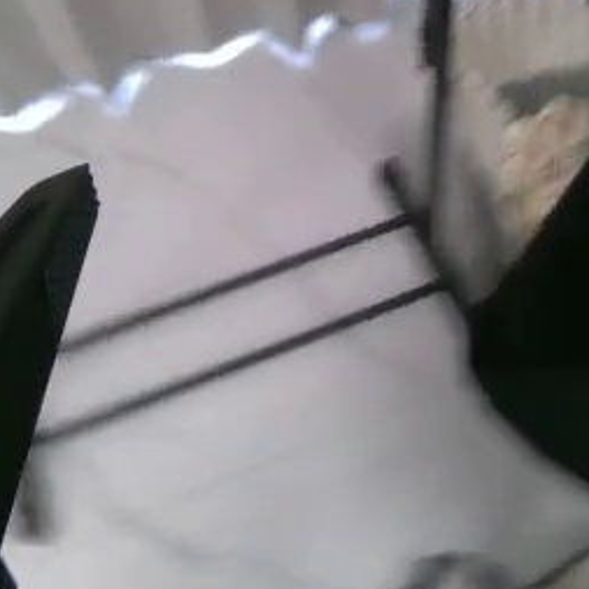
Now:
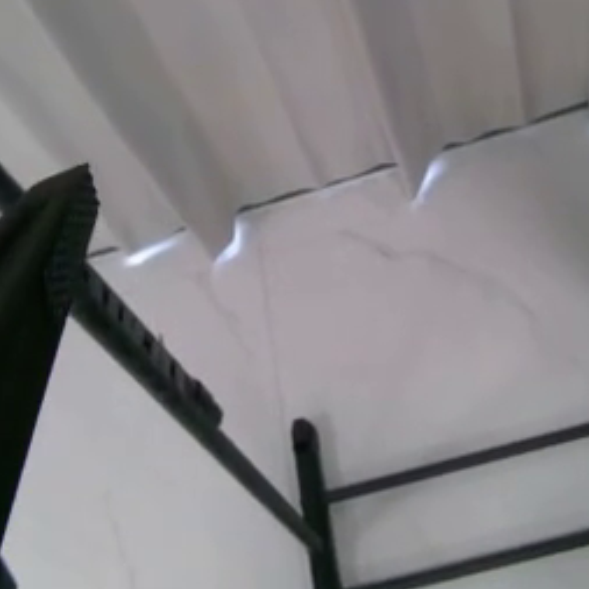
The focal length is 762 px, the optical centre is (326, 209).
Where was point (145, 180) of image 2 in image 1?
out of view
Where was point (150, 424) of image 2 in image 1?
out of view
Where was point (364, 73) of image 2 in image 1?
out of view
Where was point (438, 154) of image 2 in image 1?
[131, 62]
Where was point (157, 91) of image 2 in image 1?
out of view
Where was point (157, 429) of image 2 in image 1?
out of view
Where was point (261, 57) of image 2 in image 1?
out of view
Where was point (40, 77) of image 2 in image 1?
out of view
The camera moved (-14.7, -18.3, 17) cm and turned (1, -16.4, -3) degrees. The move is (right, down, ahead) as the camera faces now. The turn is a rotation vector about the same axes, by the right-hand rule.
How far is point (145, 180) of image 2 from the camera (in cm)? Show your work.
In image 1: out of view, so can't triangulate
Depth: about 139.5 cm
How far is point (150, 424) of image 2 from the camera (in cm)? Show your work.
In image 1: out of view, so can't triangulate
Depth: about 129.6 cm
